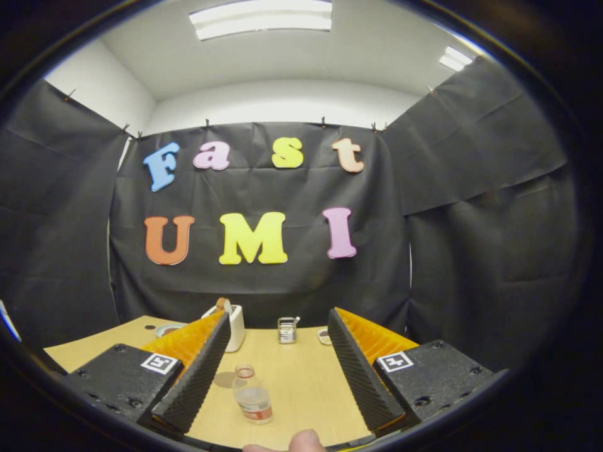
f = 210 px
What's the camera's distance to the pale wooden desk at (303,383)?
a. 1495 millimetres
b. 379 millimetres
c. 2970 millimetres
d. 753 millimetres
b
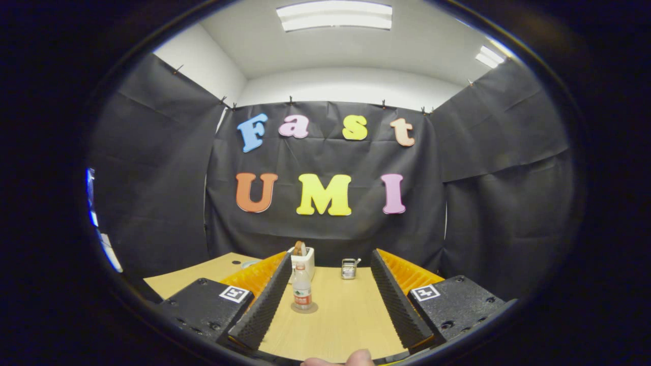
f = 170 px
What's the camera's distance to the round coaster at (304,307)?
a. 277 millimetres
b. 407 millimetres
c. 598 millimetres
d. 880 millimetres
b
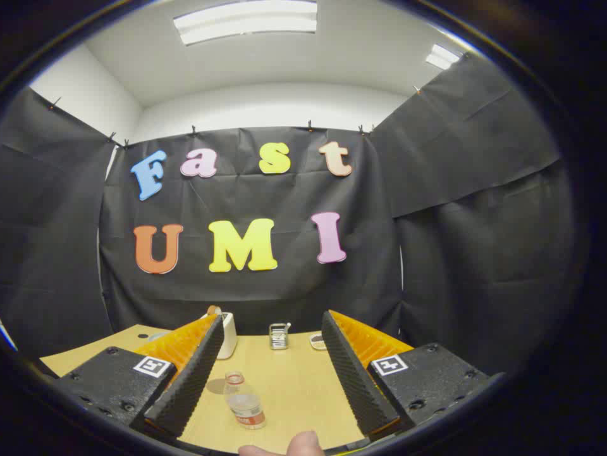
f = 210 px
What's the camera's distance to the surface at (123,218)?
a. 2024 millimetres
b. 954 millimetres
b
